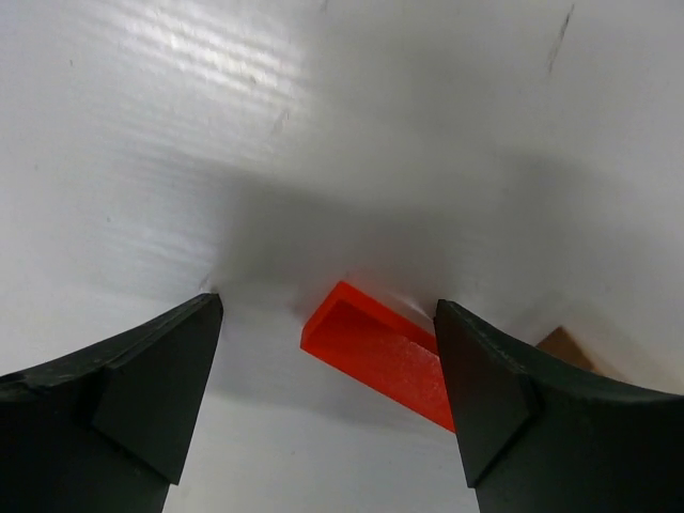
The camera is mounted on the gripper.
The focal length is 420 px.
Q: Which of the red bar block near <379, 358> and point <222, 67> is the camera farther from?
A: red bar block near <379, 358>
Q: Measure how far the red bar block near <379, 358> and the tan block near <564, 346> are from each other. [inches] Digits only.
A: 2.8
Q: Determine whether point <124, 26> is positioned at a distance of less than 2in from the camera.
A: No
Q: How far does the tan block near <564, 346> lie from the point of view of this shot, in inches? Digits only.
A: 6.1
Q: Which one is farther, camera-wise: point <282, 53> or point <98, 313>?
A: point <98, 313>
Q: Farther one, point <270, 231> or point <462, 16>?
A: point <270, 231>
